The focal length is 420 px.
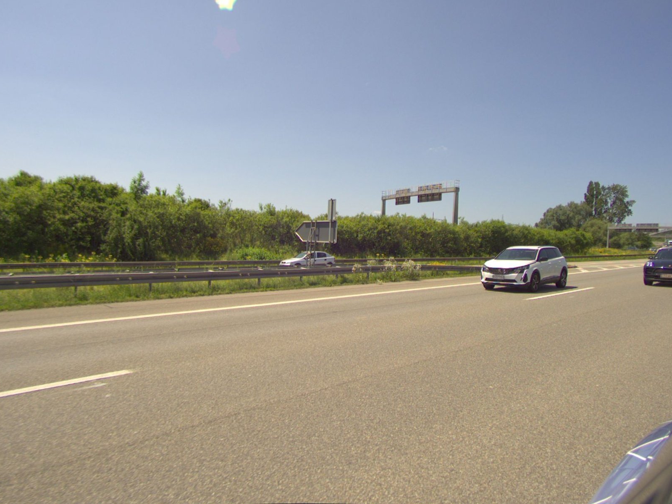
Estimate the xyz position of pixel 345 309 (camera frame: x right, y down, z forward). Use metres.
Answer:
(0.22, 1.34, 10.12)

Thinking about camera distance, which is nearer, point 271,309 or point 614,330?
point 614,330

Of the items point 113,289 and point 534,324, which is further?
point 113,289

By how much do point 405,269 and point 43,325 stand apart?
1537cm

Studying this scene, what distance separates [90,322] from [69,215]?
23830mm

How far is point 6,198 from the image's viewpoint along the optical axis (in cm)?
2756

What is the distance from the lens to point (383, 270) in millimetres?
19429

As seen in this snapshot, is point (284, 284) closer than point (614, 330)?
No

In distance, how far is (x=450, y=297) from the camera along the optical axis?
13.0 meters

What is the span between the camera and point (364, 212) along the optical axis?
152ft

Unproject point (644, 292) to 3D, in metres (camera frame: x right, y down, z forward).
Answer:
(10.60, 1.33, 15.22)

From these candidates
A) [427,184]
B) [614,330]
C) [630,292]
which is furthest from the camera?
[427,184]

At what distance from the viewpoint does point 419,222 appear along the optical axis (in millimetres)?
46942

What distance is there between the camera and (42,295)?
1017cm

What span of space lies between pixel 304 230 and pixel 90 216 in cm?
1862

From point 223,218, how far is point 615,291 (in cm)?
2790

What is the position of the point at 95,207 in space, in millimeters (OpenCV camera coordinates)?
(-16864, -2992, 28045)

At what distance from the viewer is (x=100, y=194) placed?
99.1ft

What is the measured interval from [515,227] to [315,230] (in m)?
43.3

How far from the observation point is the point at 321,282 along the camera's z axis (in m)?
16.4

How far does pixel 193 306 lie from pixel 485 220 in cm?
4902

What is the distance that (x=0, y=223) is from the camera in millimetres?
25422

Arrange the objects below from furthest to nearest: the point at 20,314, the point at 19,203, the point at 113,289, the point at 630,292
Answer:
the point at 19,203 → the point at 630,292 → the point at 113,289 → the point at 20,314
